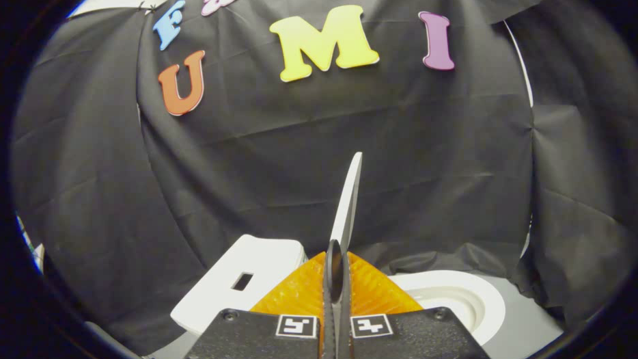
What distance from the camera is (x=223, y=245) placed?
1.155 meters

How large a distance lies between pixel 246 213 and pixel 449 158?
1016 mm

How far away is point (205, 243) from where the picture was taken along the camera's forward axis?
1.104 meters

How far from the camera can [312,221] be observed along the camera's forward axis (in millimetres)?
1052

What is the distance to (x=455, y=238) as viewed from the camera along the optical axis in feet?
3.145

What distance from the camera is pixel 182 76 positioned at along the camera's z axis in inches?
32.18

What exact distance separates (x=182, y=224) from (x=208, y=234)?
16.6cm

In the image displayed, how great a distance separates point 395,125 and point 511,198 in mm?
715

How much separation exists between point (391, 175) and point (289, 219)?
541mm

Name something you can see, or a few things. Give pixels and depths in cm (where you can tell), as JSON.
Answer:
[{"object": "pale grey floor", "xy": [527, 329]}, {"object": "white tank", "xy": [240, 285], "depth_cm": 38.3}, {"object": "lid", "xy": [349, 200]}, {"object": "white bowl", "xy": [473, 306], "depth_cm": 37.0}, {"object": "black cloth", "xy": [100, 193]}]

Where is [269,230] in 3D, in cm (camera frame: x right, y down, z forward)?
(-26.2, 30.4, 111.0)

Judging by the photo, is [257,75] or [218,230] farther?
[218,230]

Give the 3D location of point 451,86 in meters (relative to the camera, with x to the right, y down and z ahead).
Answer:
(0.532, -0.430, 0.696)

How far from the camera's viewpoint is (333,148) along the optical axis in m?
0.889

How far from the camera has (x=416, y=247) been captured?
105.8 cm

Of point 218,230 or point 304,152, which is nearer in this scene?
point 304,152

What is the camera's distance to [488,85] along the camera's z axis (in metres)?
0.614
